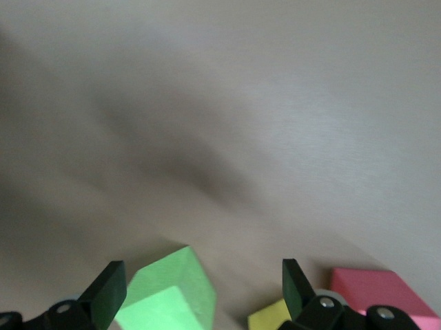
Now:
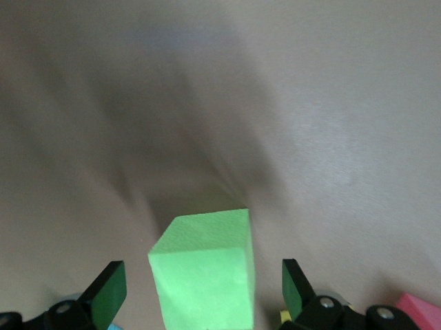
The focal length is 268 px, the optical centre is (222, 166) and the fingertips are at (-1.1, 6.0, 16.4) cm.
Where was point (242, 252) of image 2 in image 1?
[177, 288]
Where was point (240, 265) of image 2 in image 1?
[179, 298]
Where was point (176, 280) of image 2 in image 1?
[139, 324]
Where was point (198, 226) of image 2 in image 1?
[151, 275]
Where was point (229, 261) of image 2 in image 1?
[171, 298]
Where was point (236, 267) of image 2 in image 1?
[177, 300]
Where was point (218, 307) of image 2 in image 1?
out of view
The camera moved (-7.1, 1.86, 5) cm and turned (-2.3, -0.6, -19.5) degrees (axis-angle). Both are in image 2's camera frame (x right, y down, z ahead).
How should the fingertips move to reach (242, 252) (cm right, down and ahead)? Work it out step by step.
In image 1: (177, 288)
Lens distortion: small
Corrected for the turn = (177, 288) rotated by (2.3, 0.6, 19.5) degrees = (145, 254)
Shift in x = 145 - 242 = -97 px
Pixels from centre = 145 - 222 = -77 px
Depth = (focal length * move right - pixels from centre * move ahead) / shift = (268 * (-7.1) - (-77) * 5) / (-97) = (-1902.8 - (-385)) / (-97) = -1517.8 / (-97) = 15.6 cm
Right of the camera = (x - centre x) * depth / focal length = (242 - 222) * 15.6 / 268 = 1.2 cm
Down from the camera = (y - centre y) * depth / focal length = (252 - 166) * 15.6 / 268 = 5.0 cm
From the fingertips = (right, down, depth) - fingertips = (1.2, 5.0, 15.6) - (-1.1, 6.0, 16.4) = (2.3, -1.0, -0.8) cm
Between the fingers? maybe
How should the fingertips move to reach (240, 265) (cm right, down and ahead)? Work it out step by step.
In image 1: (179, 298)
Lens distortion: small
Corrected for the turn = (179, 298) rotated by (2.3, 0.6, 19.5) degrees = (144, 264)
Shift in x = 144 - 240 = -96 px
Pixels from centre = 144 - 222 = -78 px
Depth = (focal length * move right - pixels from centre * move ahead) / shift = (268 * (-7.1) - (-78) * 5) / (-96) = (-1902.8 - (-390)) / (-96) = -1512.8 / (-96) = 15.8 cm
Right of the camera = (x - centre x) * depth / focal length = (240 - 222) * 15.8 / 268 = 1.1 cm
Down from the camera = (y - centre y) * depth / focal length = (265 - 166) * 15.8 / 268 = 5.8 cm
From the fingertips = (right, down, depth) - fingertips = (1.1, 5.8, 15.8) - (-1.1, 6.0, 16.4) = (2.2, -0.2, -0.6) cm
Between the fingers? maybe
